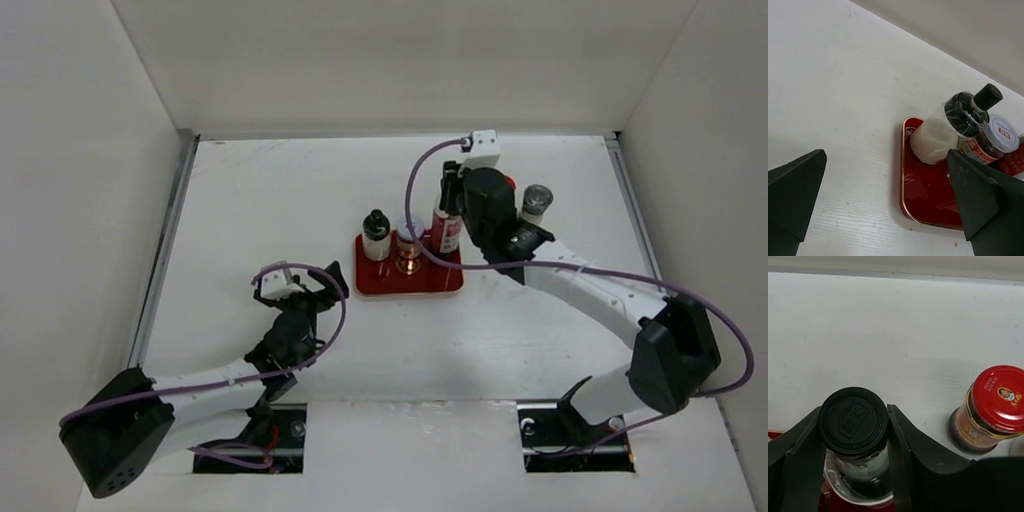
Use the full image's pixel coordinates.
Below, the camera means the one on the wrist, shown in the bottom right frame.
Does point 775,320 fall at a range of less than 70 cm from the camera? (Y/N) Y.
